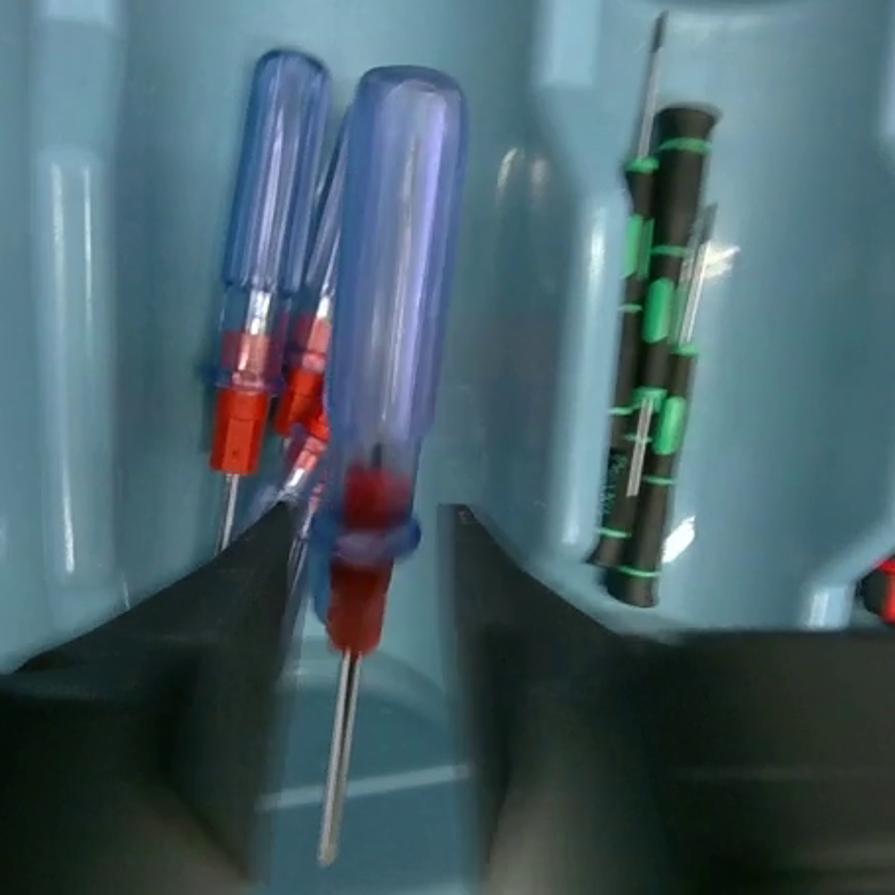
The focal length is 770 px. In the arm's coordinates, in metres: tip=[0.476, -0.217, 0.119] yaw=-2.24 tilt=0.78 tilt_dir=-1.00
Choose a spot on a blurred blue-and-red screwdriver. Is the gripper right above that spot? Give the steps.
Blurred blue-and-red screwdriver: at (392, 305)
Spot straight below the gripper: (370, 517)
Offset right in the picture ≈ -0.002 m
Offset up in the picture ≈ 0.041 m
Picture right, in the arm's axes = (cos(yaw), sin(yaw)) = (cos(-2.24), sin(-2.24)) = (-0.620, -0.784)
Picture up, in the arm's axes = (-sin(yaw), cos(yaw)) = (0.784, -0.620)
Move = offset right × picture right + offset up × picture up = -0.002 × (-0.620, -0.784) + 0.041 × (0.784, -0.620) = (0.033, -0.024) m
Target = tip + move = (0.476, -0.217) + (0.033, -0.024) = (0.509, -0.241) m
Distance to move = √(0.033² + (-0.024)²) = 0.041 m
Lined up (within 0.02 m)? 0.041 ≥ 0.02, so no
